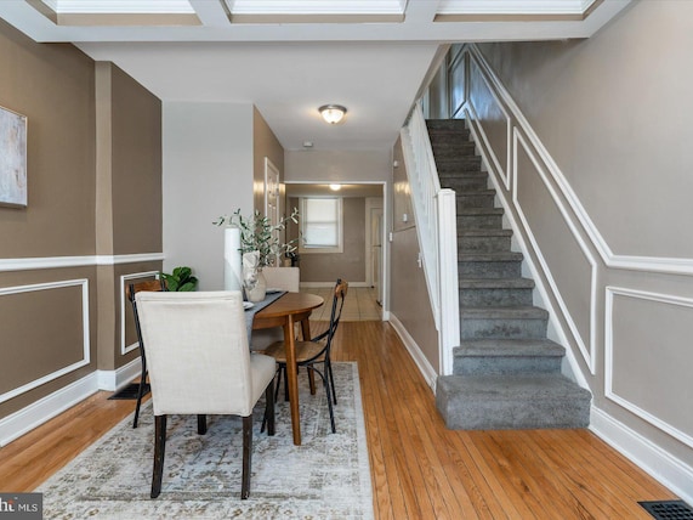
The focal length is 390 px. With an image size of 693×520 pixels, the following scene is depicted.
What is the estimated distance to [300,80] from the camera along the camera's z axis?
3.13 m

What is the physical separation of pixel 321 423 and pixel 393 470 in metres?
0.62

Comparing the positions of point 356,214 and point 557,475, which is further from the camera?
point 356,214

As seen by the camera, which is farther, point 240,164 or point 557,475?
point 240,164

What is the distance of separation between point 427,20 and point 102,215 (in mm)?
2567

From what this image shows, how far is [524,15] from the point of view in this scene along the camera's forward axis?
7.29 ft

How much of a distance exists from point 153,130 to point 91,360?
2001 mm

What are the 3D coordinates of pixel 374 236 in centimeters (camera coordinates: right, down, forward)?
(69, -59, 959)

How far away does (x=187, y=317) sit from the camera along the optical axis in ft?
5.09

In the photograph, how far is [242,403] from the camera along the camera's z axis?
165 cm

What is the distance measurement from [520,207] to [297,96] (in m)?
2.16

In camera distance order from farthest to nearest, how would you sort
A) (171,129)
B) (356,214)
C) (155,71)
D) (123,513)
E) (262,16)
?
(356,214) → (171,129) → (155,71) → (262,16) → (123,513)

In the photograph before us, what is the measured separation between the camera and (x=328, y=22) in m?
2.21

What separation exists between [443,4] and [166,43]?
1787 mm

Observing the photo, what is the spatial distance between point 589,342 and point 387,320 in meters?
3.36

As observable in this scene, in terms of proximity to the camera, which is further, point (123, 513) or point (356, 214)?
point (356, 214)

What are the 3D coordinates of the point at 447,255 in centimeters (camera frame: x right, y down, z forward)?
(66, -3, 254)

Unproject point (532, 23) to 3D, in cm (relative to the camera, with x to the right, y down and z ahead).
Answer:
(108, -137, 225)

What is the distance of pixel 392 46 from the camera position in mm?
2597

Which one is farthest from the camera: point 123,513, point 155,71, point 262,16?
point 155,71

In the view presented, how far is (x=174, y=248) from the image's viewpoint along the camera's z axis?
3.63 meters

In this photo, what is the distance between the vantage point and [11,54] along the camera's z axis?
7.00 feet

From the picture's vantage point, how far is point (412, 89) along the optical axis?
10.8 ft
